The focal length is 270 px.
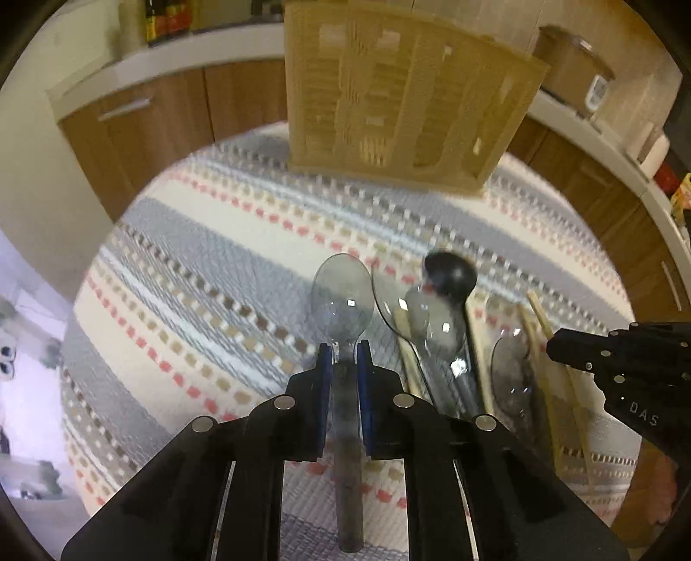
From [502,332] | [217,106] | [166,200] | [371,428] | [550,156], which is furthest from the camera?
[550,156]

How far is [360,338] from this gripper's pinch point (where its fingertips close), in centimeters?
1.9

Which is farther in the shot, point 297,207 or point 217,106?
point 217,106

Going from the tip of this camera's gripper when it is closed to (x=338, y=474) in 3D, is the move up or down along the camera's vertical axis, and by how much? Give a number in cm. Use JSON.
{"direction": "down", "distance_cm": 6.0}

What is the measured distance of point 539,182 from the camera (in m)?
0.262

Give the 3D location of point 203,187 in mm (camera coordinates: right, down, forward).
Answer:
(-123, -86, 196)

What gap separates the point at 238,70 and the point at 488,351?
450 millimetres

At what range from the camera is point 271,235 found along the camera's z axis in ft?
0.579

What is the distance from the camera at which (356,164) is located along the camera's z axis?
7.80 inches

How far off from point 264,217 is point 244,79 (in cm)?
29.0

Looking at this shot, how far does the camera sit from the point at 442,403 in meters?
0.132

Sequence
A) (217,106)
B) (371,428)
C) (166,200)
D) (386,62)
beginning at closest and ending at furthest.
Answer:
(371,428), (386,62), (166,200), (217,106)

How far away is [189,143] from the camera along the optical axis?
14.65 inches

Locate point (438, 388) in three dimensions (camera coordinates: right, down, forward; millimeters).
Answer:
(53, 58, 136)

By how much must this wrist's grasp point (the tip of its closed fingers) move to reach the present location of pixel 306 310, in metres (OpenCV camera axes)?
(-0.022, -0.020, 0.022)

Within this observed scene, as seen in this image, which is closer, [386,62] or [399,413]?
[399,413]

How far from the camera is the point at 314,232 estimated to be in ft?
0.592

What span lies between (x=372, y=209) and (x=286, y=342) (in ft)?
0.386

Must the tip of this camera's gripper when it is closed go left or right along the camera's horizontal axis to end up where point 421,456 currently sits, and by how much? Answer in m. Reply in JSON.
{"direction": "right", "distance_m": 0.020}

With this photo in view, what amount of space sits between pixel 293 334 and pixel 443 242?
12.6 cm

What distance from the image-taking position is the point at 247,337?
0.141 meters

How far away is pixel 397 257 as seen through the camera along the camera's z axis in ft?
0.579

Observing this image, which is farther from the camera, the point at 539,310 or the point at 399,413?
the point at 539,310

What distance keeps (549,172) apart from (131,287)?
2.236 ft

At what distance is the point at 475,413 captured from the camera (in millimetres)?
127

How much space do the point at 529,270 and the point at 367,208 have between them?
0.146 meters

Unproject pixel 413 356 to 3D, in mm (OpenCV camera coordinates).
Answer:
(39, 40, 144)
